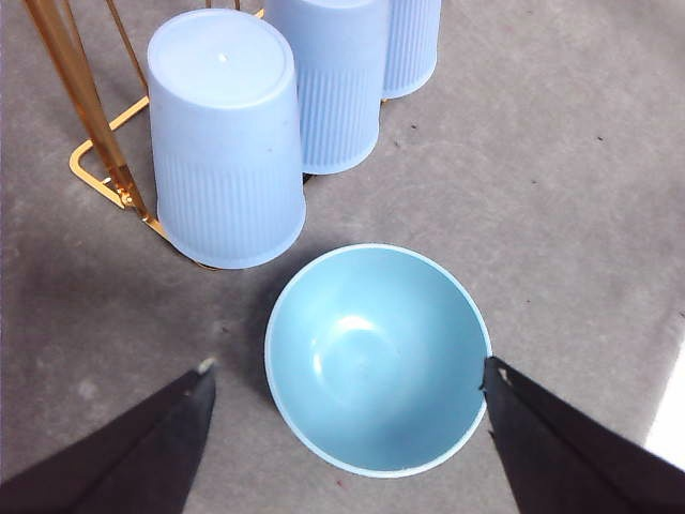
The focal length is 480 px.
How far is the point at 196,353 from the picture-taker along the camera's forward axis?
0.294m

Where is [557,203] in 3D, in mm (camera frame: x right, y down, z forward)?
(164, -43, 387)

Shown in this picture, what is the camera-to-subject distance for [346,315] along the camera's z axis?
0.306 meters

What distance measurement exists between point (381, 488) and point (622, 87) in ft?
1.359

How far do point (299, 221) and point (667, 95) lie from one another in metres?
0.400

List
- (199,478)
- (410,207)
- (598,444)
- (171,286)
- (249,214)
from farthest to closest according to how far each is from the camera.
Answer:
(410,207)
(171,286)
(199,478)
(249,214)
(598,444)

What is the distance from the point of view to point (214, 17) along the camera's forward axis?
20.3 cm

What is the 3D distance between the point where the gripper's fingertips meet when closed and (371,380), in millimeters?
182

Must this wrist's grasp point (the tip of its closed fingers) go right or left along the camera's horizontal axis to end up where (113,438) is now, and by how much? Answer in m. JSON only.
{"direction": "left", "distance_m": 0.043}

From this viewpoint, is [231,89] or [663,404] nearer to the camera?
[231,89]

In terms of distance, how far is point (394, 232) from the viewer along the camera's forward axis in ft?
1.155

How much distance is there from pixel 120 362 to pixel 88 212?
0.103 m

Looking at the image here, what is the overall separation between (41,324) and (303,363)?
155 mm

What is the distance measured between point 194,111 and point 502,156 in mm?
281

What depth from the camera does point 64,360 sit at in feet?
0.920

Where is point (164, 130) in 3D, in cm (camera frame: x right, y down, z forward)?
(-7.6, -5.2, 20.0)

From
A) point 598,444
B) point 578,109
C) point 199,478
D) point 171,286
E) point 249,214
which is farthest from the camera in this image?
point 578,109

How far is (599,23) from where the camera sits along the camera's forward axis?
0.489 m

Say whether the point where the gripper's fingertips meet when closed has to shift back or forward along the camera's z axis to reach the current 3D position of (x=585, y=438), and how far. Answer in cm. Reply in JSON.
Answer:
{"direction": "back", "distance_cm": 4.0}

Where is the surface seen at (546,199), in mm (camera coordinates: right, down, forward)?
(155, -46, 387)

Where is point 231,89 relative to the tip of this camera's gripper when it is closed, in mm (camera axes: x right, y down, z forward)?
(-47, -95, 66)

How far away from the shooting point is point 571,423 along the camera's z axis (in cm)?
8.8

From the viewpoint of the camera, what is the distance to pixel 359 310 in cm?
30.7

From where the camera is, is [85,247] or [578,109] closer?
[85,247]

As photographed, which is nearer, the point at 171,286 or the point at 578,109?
the point at 171,286

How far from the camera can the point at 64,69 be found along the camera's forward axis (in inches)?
7.34

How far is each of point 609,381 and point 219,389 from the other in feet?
0.843
